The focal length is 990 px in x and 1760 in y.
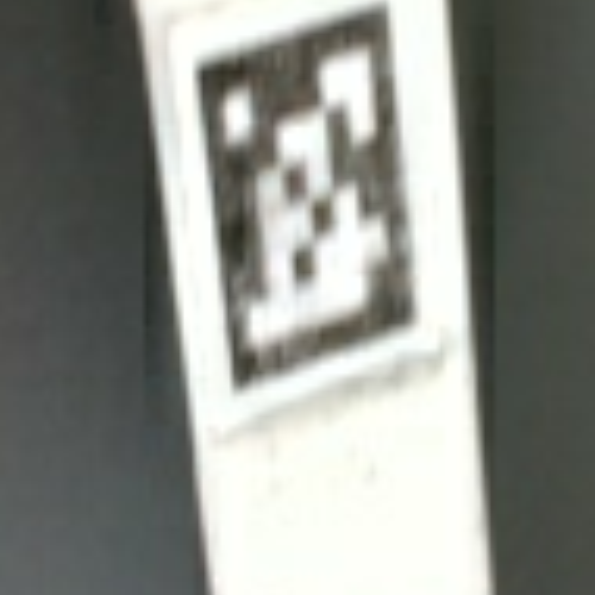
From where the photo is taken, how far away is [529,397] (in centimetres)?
13.9

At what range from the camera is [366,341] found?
0.10 metres

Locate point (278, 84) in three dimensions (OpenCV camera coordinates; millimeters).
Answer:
(-2, -12, 98)

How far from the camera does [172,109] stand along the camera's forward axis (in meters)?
0.10

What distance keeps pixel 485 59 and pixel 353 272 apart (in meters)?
0.04

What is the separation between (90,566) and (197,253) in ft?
0.16

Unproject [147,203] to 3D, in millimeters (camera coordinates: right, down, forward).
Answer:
(-20, -7, 131)

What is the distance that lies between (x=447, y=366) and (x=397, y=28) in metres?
0.02

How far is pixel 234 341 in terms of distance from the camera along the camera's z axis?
102mm

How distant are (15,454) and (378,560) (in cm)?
5.4

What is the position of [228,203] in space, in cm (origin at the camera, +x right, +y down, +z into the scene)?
(-0.7, -0.5, 10.0)

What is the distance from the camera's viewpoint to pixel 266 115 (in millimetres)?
99

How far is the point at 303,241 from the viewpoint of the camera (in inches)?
3.98

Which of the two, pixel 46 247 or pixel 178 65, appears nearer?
pixel 178 65

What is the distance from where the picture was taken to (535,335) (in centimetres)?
13.8

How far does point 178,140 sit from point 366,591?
3.4 centimetres

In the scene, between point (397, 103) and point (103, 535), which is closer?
point (397, 103)

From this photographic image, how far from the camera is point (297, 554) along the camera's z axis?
4.19 inches

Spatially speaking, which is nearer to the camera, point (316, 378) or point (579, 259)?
point (316, 378)

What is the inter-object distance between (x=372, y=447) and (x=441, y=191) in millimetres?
17

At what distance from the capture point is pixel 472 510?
0.11m
